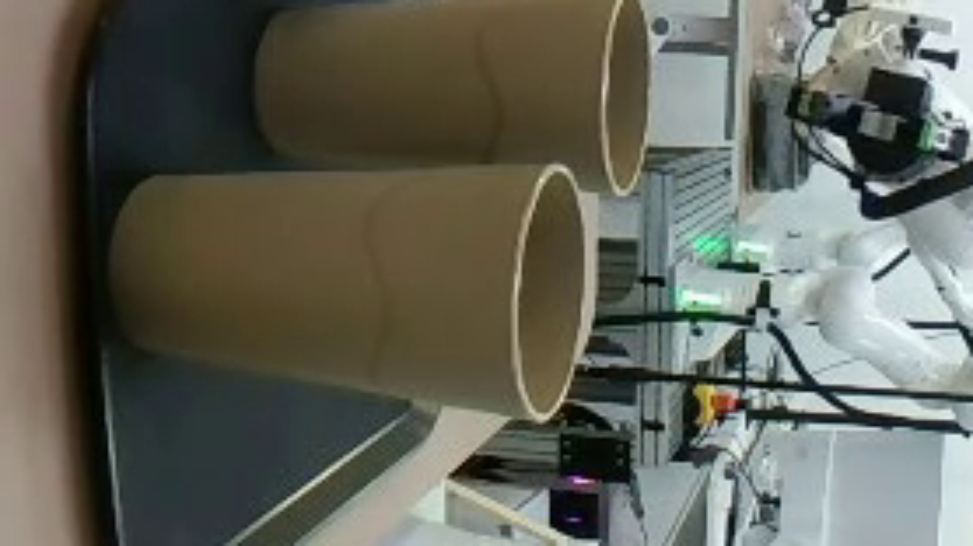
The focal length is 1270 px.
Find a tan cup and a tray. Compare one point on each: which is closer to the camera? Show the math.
Tan cup: at (411, 281), depth ~ 38.8 cm
Tray: at (218, 463), depth ~ 50.1 cm
Comparison: 38.8 < 50.1
Closer: tan cup
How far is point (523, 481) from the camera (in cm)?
263.1
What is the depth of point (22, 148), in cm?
37.0
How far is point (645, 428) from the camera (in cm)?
261.8
